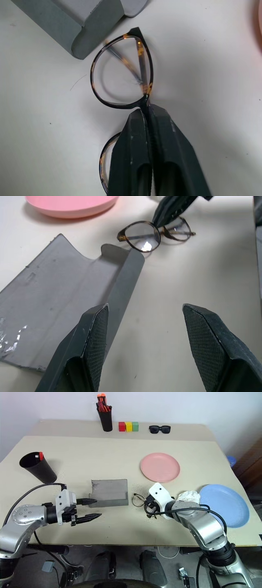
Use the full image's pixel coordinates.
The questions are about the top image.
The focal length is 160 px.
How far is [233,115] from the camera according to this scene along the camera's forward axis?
11.3cm

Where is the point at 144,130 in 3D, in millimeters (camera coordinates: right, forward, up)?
(7, 71, -14)

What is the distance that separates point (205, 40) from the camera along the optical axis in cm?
13.3

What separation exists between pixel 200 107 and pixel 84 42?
9.9 centimetres

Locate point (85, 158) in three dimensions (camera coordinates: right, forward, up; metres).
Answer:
(-0.031, 0.116, -0.044)

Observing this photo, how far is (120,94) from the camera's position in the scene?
123 millimetres

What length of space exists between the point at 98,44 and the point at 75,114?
6.1 cm

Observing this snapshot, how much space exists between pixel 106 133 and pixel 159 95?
0.048 meters

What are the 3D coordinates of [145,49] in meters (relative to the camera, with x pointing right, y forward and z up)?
(0.013, 0.126, 0.038)

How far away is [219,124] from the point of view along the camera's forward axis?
11.1 centimetres

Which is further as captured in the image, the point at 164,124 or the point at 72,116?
the point at 72,116

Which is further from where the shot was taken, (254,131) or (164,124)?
(254,131)

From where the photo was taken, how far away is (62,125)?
12.3 cm

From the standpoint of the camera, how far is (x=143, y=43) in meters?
0.126

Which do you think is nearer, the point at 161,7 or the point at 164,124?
the point at 164,124

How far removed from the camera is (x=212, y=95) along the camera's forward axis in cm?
11.8

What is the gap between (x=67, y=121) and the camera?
0.124 meters

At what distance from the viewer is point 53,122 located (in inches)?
4.90

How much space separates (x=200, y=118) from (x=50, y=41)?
0.139m

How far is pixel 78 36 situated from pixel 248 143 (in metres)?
0.140

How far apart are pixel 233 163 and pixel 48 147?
12.8cm
